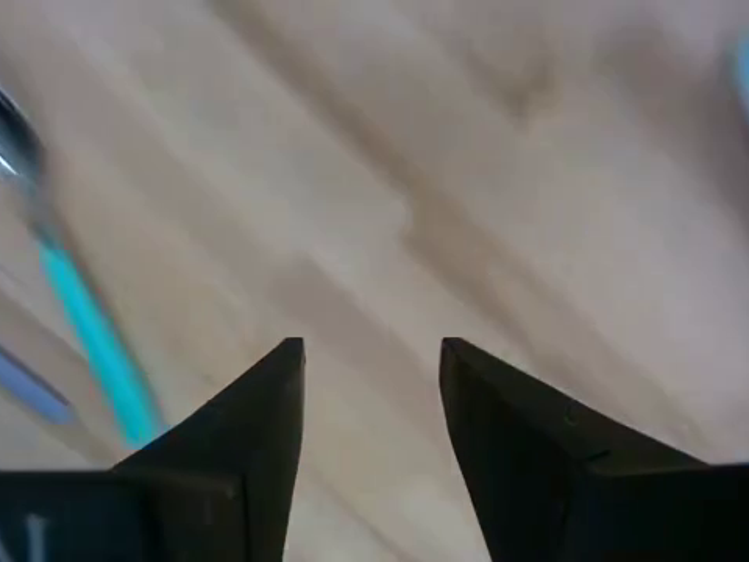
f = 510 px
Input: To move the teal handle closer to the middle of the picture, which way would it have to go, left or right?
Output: right
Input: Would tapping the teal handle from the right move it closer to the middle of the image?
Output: no
